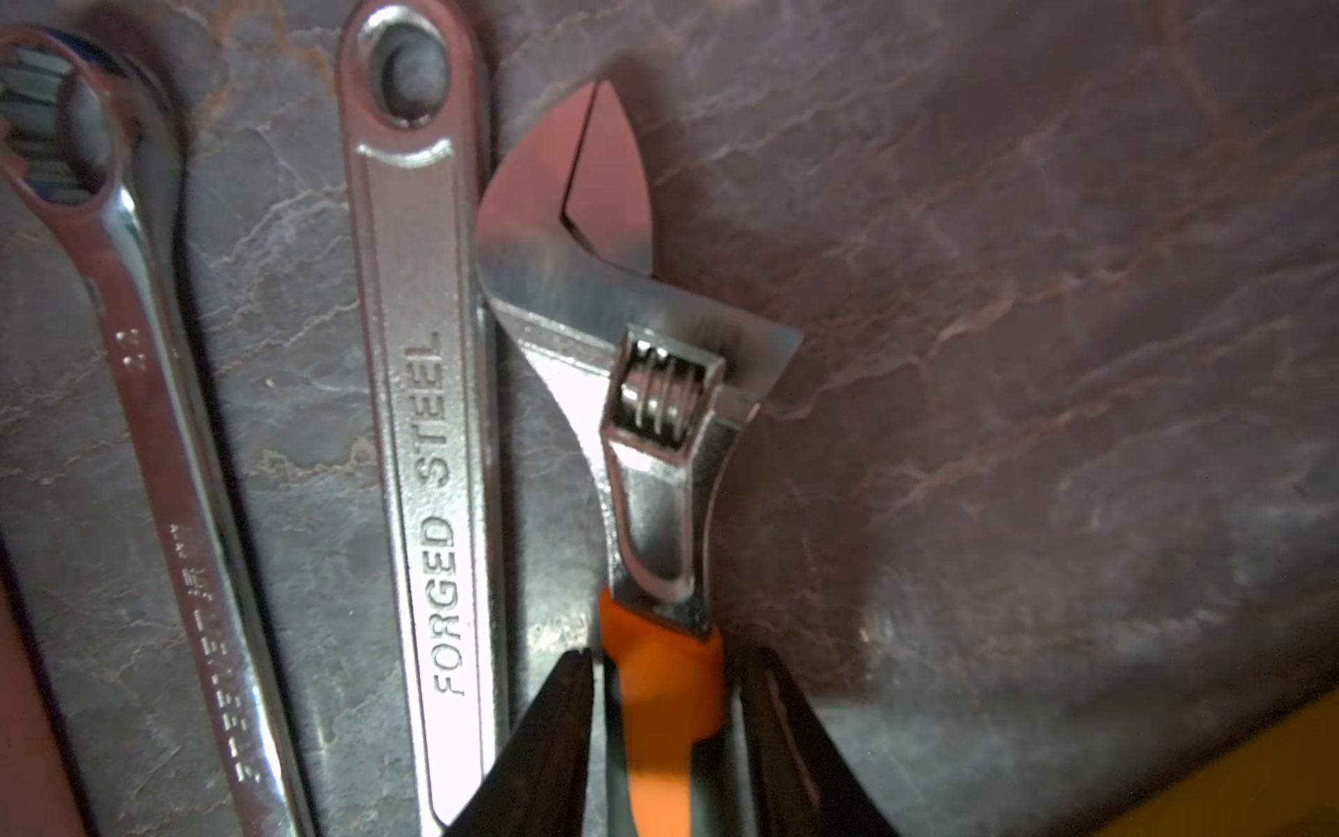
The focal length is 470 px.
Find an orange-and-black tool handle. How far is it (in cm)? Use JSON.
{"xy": [662, 667], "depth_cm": 8.6}
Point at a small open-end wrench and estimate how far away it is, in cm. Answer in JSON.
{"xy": [411, 91], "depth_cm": 8.8}
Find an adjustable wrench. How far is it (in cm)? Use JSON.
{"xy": [657, 367], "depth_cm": 8.1}
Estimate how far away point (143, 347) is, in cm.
9.9
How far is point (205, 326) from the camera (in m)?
0.104
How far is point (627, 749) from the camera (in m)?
0.089
